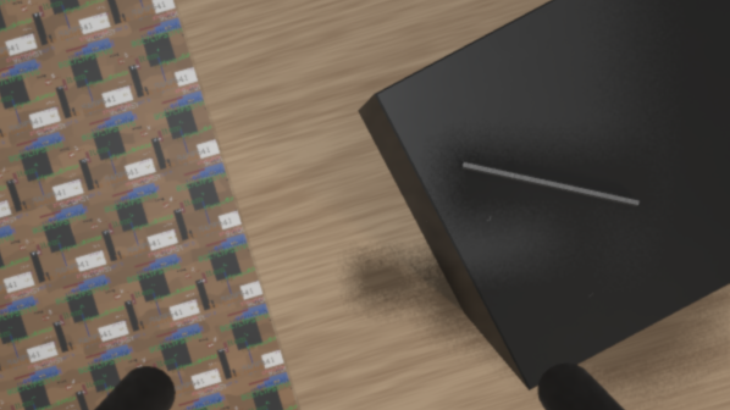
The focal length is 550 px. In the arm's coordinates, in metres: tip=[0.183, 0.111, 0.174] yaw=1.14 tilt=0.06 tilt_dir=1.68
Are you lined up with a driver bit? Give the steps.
Driver bit: at (549, 183)
Where the gripper would land: (335, 238)
Offset right in the picture ≈ 0.075 m
Offset up in the picture ≈ 0.035 m
Picture right, in the arm's axes = (cos(yaw), sin(yaw)) = (cos(1.14), sin(1.14)) = (0.418, 0.909)
Picture up, in the arm's axes = (-sin(yaw), cos(yaw)) = (-0.909, 0.418)
Move = offset right × picture right + offset up × picture up = 0.075 × (0.418, 0.909) + 0.035 × (-0.909, 0.418) = (0.000, 0.083) m
New position = tip + move = (0.183, 0.111) + (0.000, 0.083) = (0.183, 0.194) m
Distance to move = √(0.000² + 0.083²) = 0.083 m
Lined up (within 0.02 m)? 0.083 ≥ 0.02, so no
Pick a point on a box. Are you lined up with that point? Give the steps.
Box: at (587, 121)
Where the gripper would land: (335, 238)
Offset right in the picture ≈ 0.090 m
Offset up in the picture ≈ 0.057 m
Picture right, in the arm's axes = (cos(yaw), sin(yaw)) = (cos(1.14), sin(1.14)) = (0.418, 0.909)
Picture up, in the arm's axes = (-sin(yaw), cos(yaw)) = (-0.909, 0.418)
Move = offset right × picture right + offset up × picture up = 0.090 × (0.418, 0.909) + 0.057 × (-0.909, 0.418) = (-0.014, 0.106) m
New position = tip + move = (0.183, 0.111) + (-0.014, 0.106) = (0.169, 0.217) m
Distance to move = √((-0.014)² + 0.106²) = 0.107 m
Lined up (within 0.02 m)? 0.107 ≥ 0.02, so no
